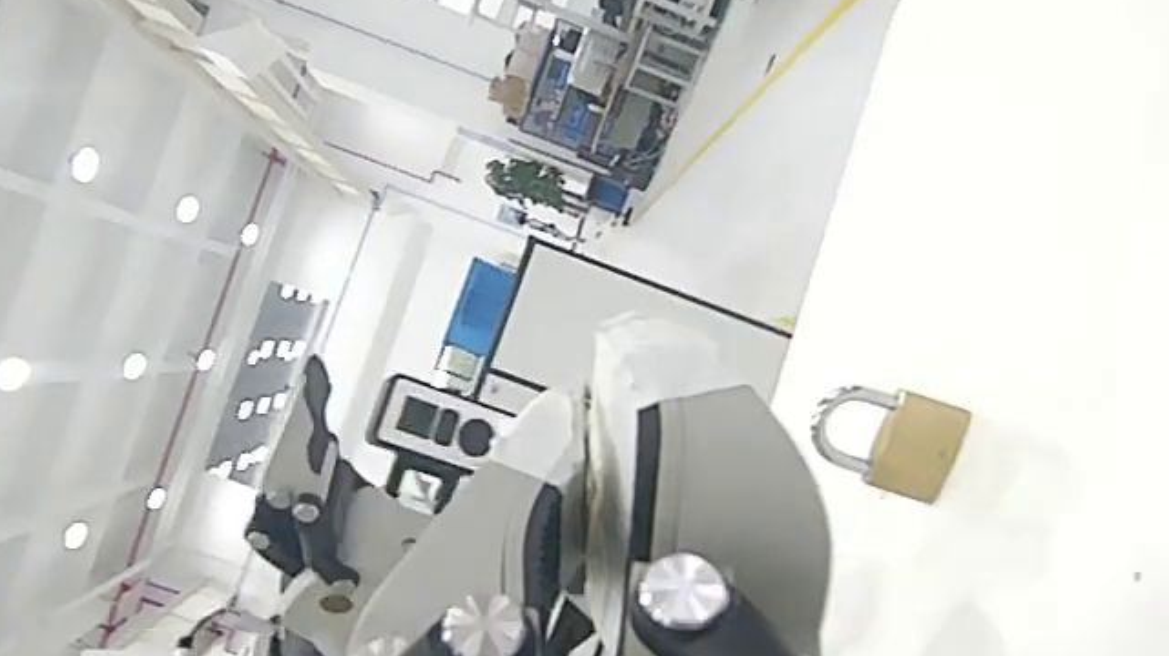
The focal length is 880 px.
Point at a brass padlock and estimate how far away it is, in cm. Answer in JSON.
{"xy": [918, 436], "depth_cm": 36.9}
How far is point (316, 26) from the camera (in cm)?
505.8
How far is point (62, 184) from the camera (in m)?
4.752
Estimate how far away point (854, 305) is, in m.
0.530
